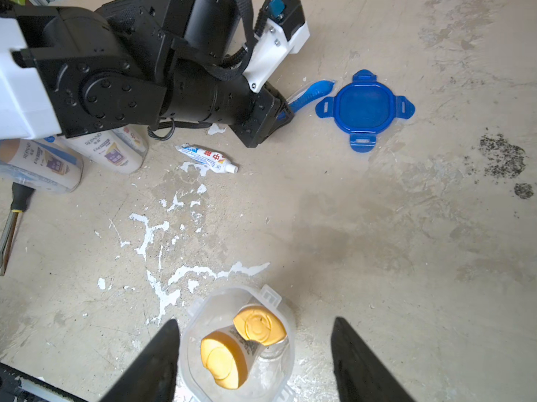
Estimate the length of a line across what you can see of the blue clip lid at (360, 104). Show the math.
True size: about 8.5 cm
Edge pixels: (345, 86), (382, 130)
Size in pixels = sqrt((382 - 345)^2 + (130 - 86)^2) = 57 px
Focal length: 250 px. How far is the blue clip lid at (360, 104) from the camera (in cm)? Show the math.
Depth = focal length * true size / size in pixels = 250 * 8.5 / 57 = 37.3 cm
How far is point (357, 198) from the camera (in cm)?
32.3
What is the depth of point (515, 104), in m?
0.321
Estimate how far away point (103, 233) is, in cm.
38.5
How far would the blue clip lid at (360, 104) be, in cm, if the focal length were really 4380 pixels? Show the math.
Depth = focal length * true size / size in pixels = 4380 * 8.5 / 57 = 653.2 cm
